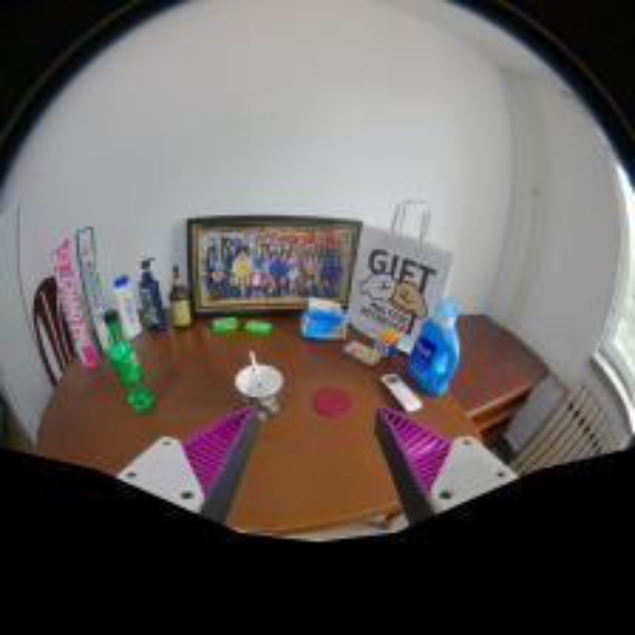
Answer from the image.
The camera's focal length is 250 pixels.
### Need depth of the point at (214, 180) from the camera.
69.6 centimetres.

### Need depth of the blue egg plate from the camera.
The camera can't see the blue egg plate from here.

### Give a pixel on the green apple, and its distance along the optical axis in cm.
I'd need a view that shows the green apple, and this one doesn't.

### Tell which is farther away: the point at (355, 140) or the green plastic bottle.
The point at (355, 140).

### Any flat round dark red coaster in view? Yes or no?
Yes.

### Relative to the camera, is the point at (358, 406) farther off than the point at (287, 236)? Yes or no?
No.

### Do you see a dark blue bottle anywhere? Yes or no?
Yes.

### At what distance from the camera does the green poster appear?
I can't tell, because I don't see any green poster.

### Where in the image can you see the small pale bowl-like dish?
(259, 378)

